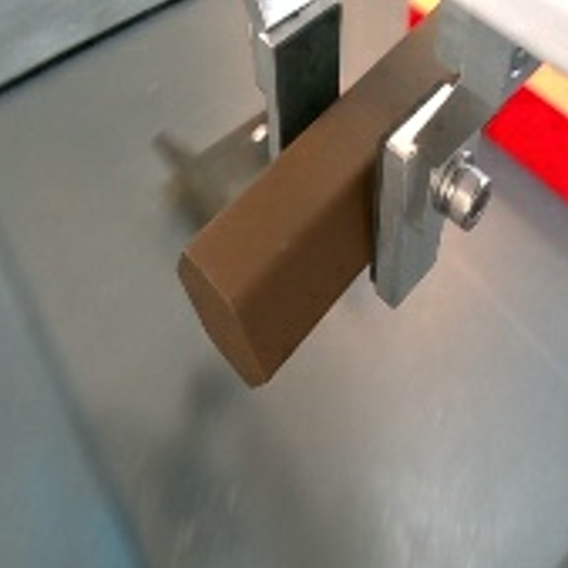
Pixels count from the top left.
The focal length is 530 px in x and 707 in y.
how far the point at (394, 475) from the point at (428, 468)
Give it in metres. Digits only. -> 0.020
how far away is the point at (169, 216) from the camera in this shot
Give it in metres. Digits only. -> 0.400
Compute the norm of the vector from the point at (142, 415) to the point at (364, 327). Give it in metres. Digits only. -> 0.144
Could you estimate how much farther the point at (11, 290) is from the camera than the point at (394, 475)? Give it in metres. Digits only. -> 0.074
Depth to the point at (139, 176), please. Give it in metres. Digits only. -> 0.423
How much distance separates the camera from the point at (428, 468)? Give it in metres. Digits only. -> 0.289
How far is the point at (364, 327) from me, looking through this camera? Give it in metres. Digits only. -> 0.338
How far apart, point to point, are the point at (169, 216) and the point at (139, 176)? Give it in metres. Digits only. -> 0.044
